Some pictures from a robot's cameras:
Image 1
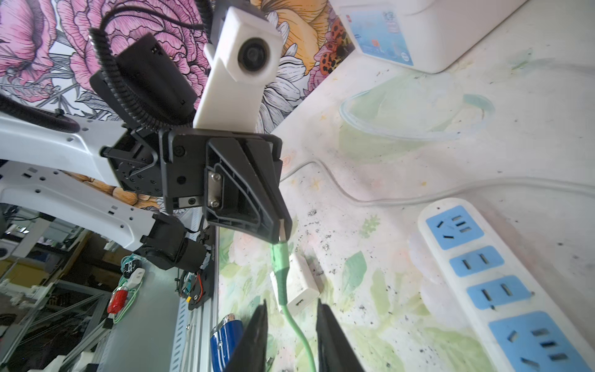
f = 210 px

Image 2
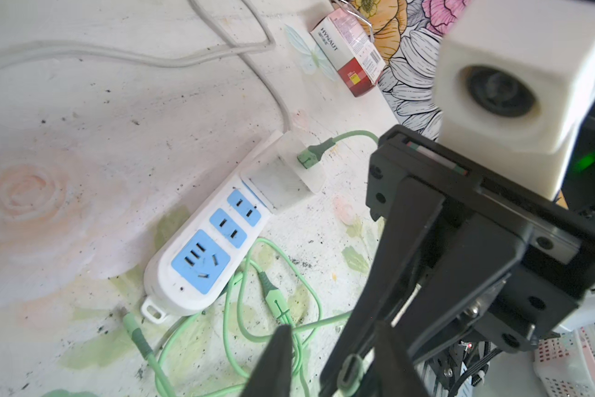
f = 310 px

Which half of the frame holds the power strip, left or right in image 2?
Left.
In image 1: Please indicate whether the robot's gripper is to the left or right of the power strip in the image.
Left.
